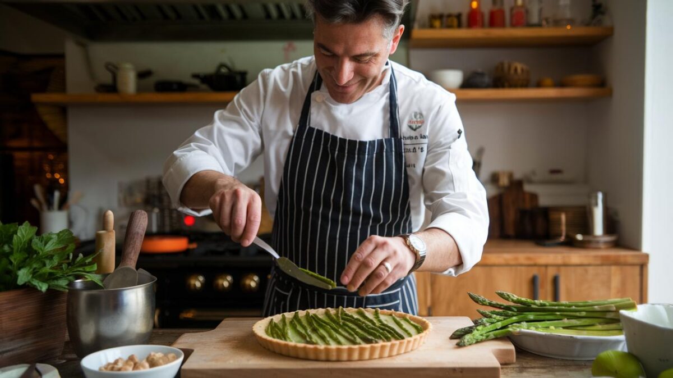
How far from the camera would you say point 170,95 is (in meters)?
3.33

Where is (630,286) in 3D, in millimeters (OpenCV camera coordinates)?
(1411, 466, 2912)

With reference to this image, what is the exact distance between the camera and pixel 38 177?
419 centimetres

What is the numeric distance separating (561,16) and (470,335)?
2639 millimetres

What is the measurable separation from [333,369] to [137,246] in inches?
20.9

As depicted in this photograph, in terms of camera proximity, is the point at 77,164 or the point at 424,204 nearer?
the point at 424,204

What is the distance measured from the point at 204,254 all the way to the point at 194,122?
1.06m

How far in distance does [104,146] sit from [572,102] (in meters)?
2.86

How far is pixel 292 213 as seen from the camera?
1919 mm

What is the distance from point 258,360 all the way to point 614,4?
299 cm

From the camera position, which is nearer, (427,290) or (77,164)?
(427,290)

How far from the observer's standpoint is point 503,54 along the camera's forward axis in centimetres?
360

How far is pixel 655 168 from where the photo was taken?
9.68 ft

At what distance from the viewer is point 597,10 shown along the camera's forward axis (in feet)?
11.0

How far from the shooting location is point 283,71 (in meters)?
2.02

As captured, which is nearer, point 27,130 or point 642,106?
point 642,106

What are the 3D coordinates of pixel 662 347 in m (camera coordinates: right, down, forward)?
(0.56, 0.27, 1.05)

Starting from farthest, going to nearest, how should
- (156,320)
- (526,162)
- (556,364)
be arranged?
(526,162) > (156,320) > (556,364)

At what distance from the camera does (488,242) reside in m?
3.35

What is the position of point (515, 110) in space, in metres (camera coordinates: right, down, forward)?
(1.06, -0.47, 3.61)

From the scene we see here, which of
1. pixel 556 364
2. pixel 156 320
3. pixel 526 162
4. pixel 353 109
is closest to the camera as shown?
pixel 556 364

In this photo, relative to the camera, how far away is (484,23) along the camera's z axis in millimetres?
3578

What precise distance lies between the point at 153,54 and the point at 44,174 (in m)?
1.25
